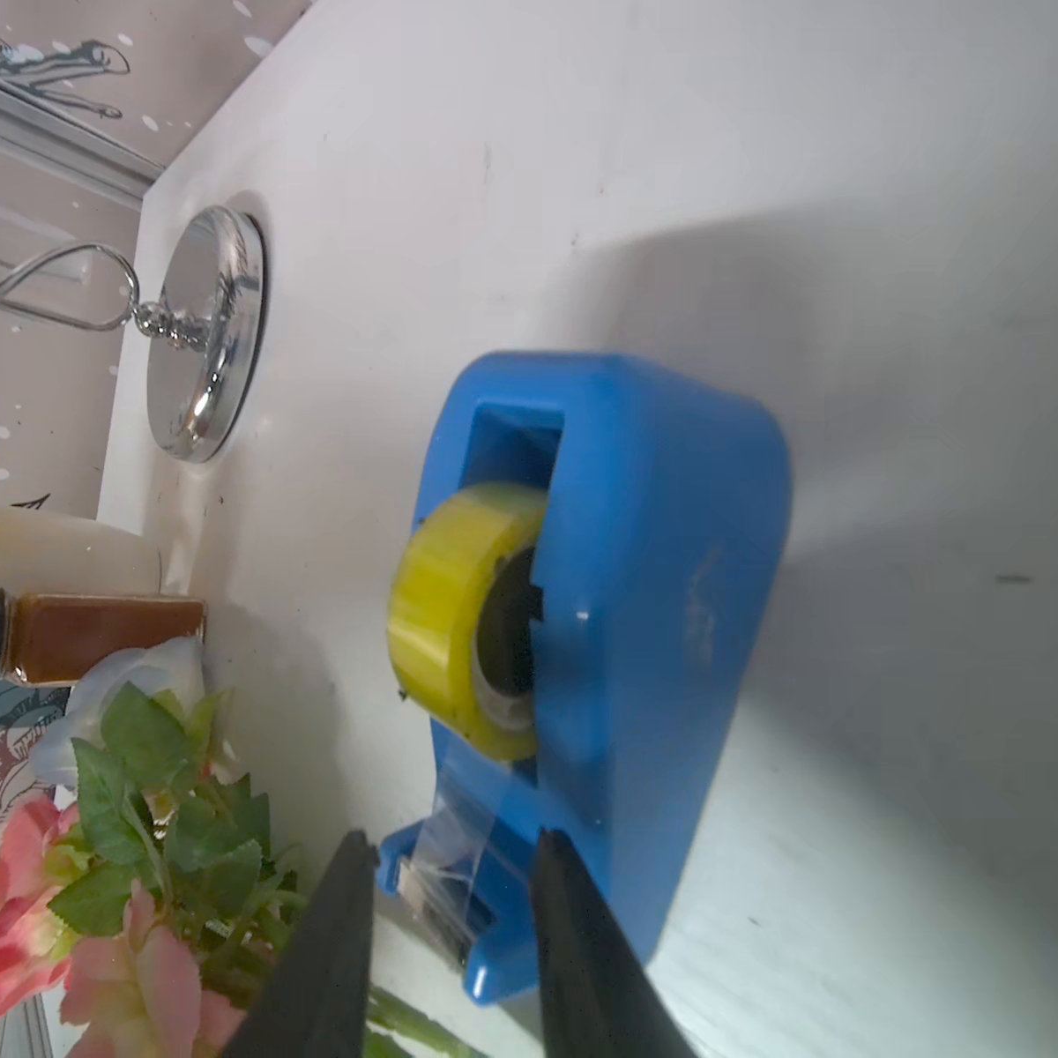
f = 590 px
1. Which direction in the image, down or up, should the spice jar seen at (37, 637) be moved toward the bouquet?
Down.
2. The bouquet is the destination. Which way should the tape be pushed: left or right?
Left.
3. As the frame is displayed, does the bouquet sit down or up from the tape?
Down.
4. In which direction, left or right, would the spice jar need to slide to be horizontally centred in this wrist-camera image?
Right.
